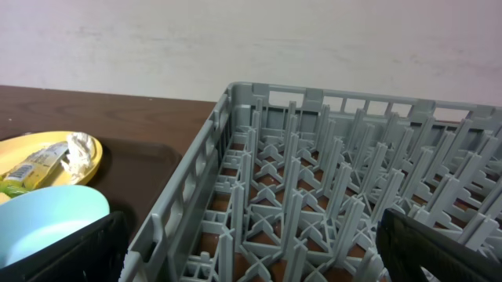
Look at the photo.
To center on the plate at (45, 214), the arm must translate left.
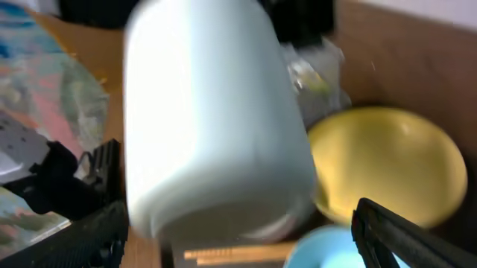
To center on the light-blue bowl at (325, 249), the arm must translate right.
